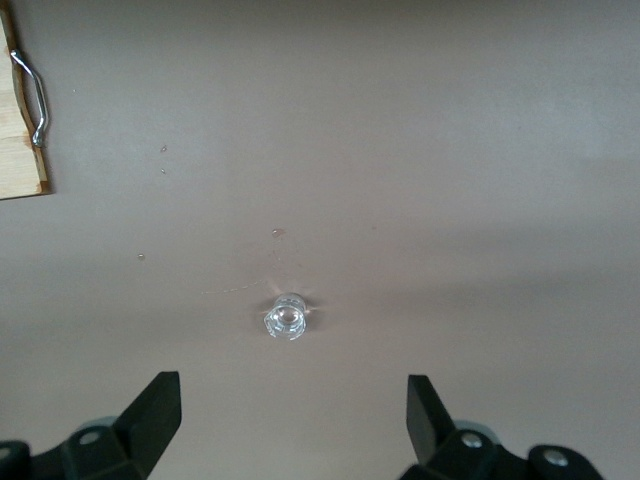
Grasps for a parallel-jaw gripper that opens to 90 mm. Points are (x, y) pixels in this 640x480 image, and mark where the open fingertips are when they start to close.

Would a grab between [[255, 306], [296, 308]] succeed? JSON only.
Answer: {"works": true}

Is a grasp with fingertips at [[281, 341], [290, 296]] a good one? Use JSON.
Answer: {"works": false, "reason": "slips"}

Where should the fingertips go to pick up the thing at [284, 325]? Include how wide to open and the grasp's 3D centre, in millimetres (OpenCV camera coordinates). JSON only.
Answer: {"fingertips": [[260, 315], [311, 327]], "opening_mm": 72, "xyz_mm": [-51, 110, 533]}

